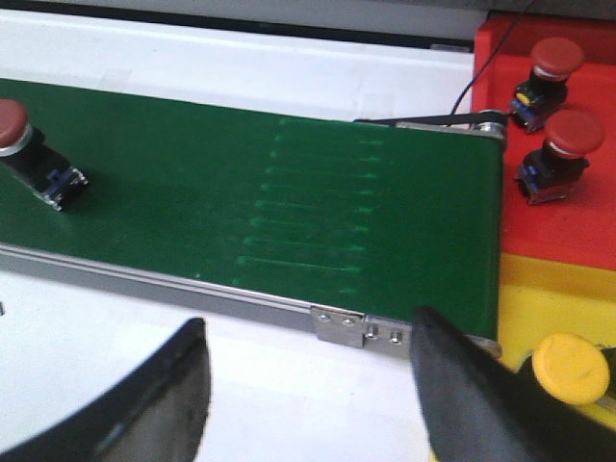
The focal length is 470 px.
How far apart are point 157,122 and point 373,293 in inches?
8.60

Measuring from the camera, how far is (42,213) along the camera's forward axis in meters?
0.346

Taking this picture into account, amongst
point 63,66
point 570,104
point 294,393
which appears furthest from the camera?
point 63,66

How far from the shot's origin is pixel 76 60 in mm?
526

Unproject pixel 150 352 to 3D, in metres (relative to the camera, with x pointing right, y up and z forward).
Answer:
(-0.117, -0.101, 0.362)

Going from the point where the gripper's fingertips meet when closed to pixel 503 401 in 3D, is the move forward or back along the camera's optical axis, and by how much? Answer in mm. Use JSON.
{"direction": "back", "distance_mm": 44}

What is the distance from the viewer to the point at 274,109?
1.531ft

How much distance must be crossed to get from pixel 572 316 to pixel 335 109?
267 mm

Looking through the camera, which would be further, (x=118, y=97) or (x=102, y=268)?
(x=118, y=97)

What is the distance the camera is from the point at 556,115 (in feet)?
1.117

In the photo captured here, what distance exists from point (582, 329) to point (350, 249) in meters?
0.179

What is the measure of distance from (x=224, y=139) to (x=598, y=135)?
0.873 ft

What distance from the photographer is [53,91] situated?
406 mm

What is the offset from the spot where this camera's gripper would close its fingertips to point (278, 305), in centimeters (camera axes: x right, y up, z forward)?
(-2.0, -2.3, 18.8)

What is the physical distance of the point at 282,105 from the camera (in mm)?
469

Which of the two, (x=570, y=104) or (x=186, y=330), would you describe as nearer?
(x=186, y=330)

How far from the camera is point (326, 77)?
48.2 centimetres

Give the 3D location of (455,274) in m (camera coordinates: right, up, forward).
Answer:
(0.094, -0.034, 0.297)

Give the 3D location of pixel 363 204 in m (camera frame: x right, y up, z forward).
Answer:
(0.041, 0.011, 0.328)

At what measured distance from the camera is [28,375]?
0.360m

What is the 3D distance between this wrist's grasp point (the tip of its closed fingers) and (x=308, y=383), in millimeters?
239

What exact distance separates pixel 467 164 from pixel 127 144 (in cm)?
25.6

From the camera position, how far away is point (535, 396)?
75mm

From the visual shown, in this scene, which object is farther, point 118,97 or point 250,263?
point 118,97

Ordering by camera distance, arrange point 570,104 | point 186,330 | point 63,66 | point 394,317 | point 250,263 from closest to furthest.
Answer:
point 186,330 → point 394,317 → point 250,263 → point 570,104 → point 63,66

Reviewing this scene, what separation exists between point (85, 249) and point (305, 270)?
0.503ft

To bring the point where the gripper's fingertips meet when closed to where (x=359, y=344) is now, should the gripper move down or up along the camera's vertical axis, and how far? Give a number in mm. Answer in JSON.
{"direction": "down", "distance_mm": 56}
